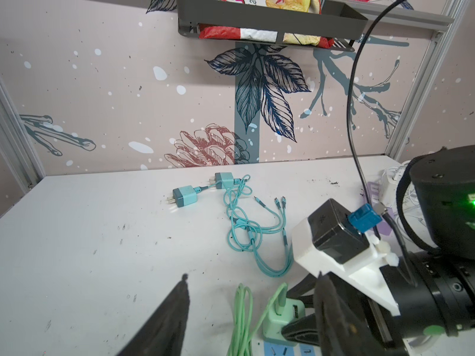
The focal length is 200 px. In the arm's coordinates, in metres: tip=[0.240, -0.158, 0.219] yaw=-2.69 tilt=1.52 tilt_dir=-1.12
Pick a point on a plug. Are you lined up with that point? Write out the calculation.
Plug: at (281, 320)
Spot straight below the gripper: below the image
Error right in the image ≈ 0.042 m
Error up in the image ≈ 0.051 m
Image right, in the arm's axes = (cos(yaw), sin(yaw)) = (cos(-2.69), sin(-2.69)) = (-0.900, -0.436)
Image up, in the arm's axes = (-sin(yaw), cos(yaw)) = (0.436, -0.900)
Move = error right × image right + error up × image up = 0.042 × (-0.900, -0.436) + 0.051 × (0.436, -0.900) = (-0.016, -0.064) m
New position = tip + move = (0.240, -0.158) + (-0.016, -0.064) = (0.224, -0.222) m
Length of the move = √((-0.016)² + (-0.064)²) = 0.066 m
Lined up (within 0.02 m)? 0.066 ≥ 0.02, so no
